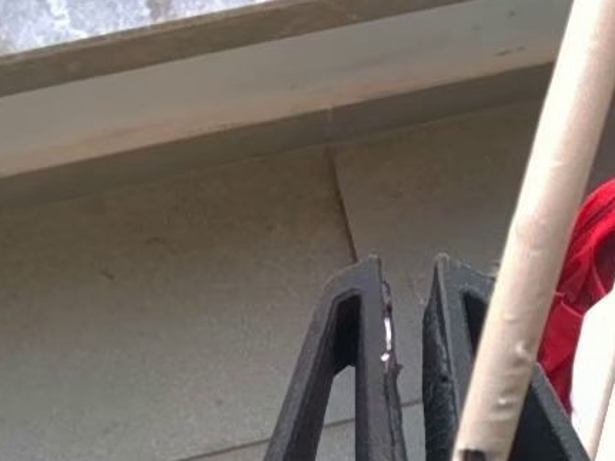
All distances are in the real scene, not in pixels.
Checking: how far is the spot at 40,331 from the spot at 62,394?

5.6 centimeters

Checking: how far is the spot at 237,114 from the spot at 480,20?

19.9 centimeters

Checking: how far is the spot at 114,14 from the spot at 169,40?

3.4 centimeters

The spot at 480,20 is how far from the camera?

67.3 centimeters

